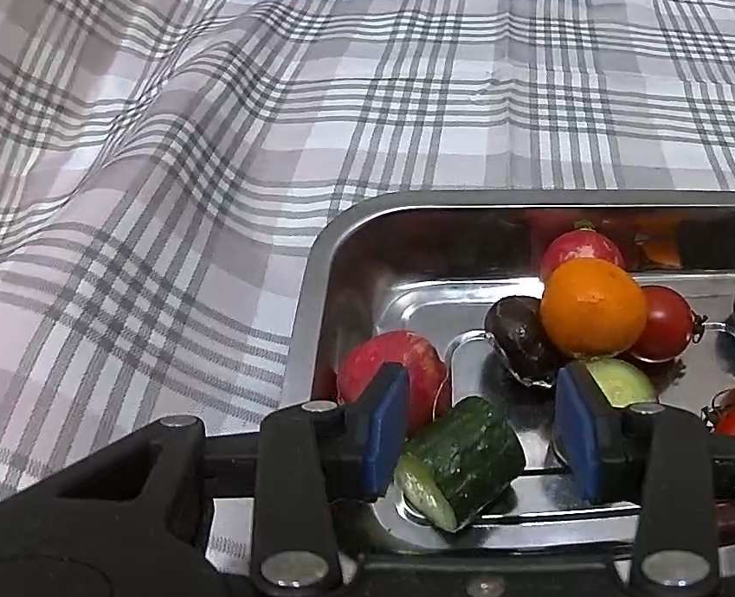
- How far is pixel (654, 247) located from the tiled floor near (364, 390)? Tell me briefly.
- This image doesn't seem to have a tiled floor in it.
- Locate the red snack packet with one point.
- This photo doesn't show any red snack packet.
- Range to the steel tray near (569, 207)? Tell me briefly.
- The z-distance from the camera to the steel tray near (569, 207) is 28.0 cm.
